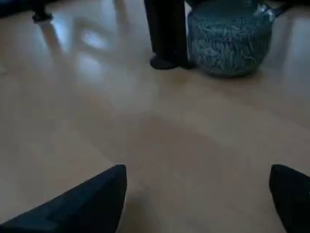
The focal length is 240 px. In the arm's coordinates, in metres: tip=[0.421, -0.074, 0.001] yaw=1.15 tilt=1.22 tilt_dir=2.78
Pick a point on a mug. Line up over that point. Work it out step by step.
Mug: pixel (228, 36)
Spot straight below the gripper: (201, 189)
Offset right in the image ~ 0.028 m
Offset up in the image ~ 0.094 m
Image right, in the arm's axes = (cos(yaw), sin(yaw)) = (cos(1.15), sin(1.15)) = (0.408, 0.913)
Image up, in the arm's axes = (-sin(yaw), cos(yaw)) = (-0.913, 0.408)
Move = offset right * image right + offset up * image up = 0.028 * (0.408, 0.913) + 0.094 * (-0.913, 0.408) = (-0.074, 0.064) m
Goal = tip + move = (0.421, -0.074) + (-0.074, 0.064) = (0.347, -0.010) m
Length of the move = sqrt((-0.074)**2 + 0.064**2) = 0.098 m
Lined up before moving (within 0.02 m)? 0.098 >= 0.02, so no
